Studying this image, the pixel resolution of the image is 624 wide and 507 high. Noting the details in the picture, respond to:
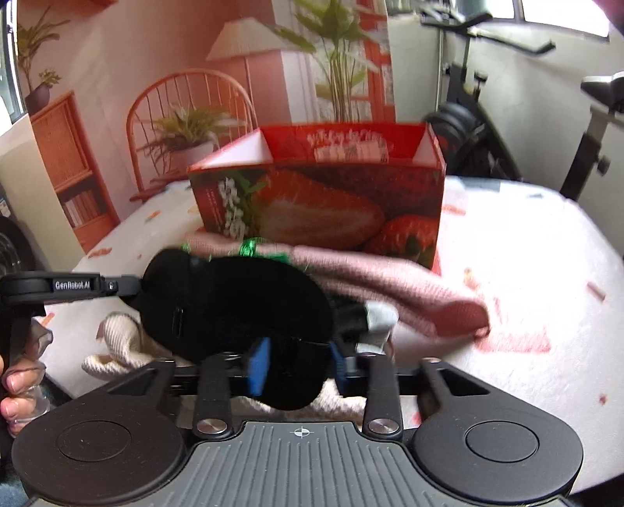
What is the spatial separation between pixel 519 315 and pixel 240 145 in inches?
18.14

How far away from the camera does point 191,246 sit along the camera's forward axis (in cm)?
32.8

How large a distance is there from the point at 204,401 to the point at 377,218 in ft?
0.881

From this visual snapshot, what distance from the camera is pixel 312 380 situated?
12.7 cm

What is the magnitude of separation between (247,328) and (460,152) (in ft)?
3.638

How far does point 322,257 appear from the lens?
251mm

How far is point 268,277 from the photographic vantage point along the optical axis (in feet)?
0.503

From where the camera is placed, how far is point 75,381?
0.253 meters

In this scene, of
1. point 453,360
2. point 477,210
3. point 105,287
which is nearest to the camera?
point 105,287

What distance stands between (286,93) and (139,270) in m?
0.700

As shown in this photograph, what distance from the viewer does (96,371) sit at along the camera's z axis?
8.13 inches

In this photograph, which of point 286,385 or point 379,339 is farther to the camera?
point 379,339

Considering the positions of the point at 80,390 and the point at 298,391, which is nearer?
the point at 298,391

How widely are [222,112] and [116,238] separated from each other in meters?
0.509

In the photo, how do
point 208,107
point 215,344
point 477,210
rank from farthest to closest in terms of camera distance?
point 208,107 → point 477,210 → point 215,344

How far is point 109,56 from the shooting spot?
1.770 feet

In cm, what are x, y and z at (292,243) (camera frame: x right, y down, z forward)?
(-0.7, -3.6, 35.7)

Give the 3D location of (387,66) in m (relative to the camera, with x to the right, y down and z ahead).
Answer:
(0.305, -0.707, 0.779)

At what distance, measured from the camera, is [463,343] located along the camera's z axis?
0.763 ft

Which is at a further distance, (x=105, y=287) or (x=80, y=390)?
(x=80, y=390)

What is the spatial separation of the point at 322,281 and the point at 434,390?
0.179 m

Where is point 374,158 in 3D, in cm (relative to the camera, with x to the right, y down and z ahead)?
(12.9, -19.6, 46.0)

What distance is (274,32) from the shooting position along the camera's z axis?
648 millimetres
